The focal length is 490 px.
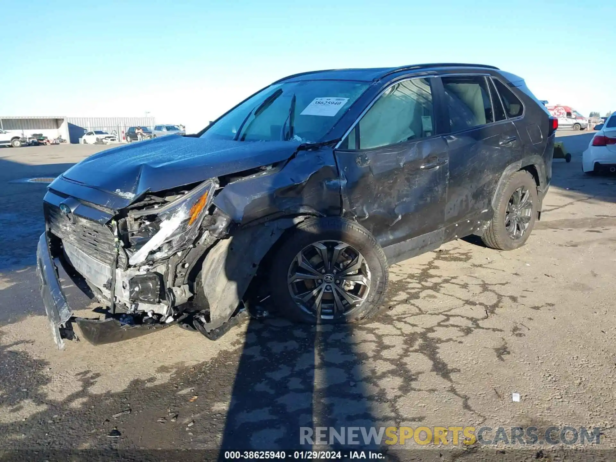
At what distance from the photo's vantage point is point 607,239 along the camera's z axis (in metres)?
6.04

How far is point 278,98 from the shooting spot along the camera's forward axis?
4.77m

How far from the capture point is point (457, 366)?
3.23 metres

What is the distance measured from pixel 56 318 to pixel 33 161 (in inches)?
850

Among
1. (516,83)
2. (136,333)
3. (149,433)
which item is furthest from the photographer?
(516,83)

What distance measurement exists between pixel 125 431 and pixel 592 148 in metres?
11.5

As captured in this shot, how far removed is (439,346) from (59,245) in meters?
3.12

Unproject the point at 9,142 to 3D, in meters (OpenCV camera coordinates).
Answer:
(-24.84, -7.34, 40.44)

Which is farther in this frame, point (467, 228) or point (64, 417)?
point (467, 228)

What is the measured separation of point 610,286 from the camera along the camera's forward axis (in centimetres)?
455

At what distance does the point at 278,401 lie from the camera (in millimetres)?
2896

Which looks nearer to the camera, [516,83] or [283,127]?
[283,127]

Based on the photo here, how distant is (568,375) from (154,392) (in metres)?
2.63

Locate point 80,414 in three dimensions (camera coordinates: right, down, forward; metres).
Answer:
(-1.34, 1.08, 2.86)

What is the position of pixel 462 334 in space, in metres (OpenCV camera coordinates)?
(1.17, 0.79, 3.68)

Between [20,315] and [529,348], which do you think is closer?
[529,348]

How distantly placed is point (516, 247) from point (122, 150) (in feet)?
14.2

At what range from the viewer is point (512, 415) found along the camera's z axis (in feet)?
8.90

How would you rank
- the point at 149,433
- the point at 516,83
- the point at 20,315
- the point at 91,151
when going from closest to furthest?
the point at 149,433
the point at 20,315
the point at 516,83
the point at 91,151

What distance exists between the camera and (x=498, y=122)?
505 centimetres

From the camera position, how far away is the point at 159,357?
11.5ft

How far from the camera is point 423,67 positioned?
15.2 feet

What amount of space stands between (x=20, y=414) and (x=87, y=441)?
59 centimetres
